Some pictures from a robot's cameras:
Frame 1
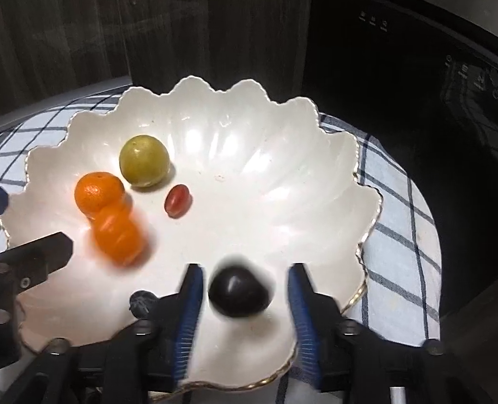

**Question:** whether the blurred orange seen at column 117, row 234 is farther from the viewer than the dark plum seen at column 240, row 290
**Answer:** yes

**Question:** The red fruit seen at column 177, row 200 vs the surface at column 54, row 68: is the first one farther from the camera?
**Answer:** no

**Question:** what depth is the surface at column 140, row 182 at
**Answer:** 252 millimeters

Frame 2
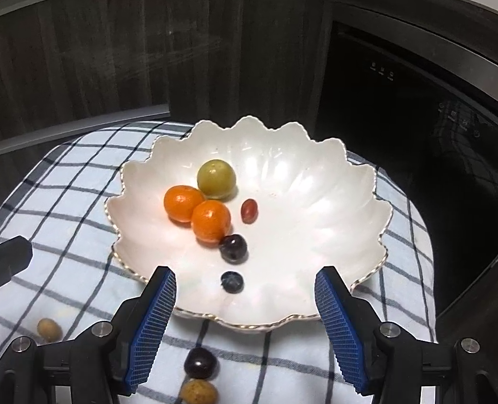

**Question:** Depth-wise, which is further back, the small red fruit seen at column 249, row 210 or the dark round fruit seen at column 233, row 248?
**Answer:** the small red fruit

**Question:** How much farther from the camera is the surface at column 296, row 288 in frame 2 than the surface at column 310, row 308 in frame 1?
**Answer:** 180 millimeters

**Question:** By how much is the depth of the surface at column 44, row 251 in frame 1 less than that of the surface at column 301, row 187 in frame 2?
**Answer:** 258 millimeters

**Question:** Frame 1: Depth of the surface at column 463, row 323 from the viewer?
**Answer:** 360 millimeters

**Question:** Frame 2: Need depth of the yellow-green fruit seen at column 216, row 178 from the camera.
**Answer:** 338 millimeters

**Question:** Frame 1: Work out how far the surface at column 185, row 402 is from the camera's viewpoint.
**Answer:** 154 millimeters

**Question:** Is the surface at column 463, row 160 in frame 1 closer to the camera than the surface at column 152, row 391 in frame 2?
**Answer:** no

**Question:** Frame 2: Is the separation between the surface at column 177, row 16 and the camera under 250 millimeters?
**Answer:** no

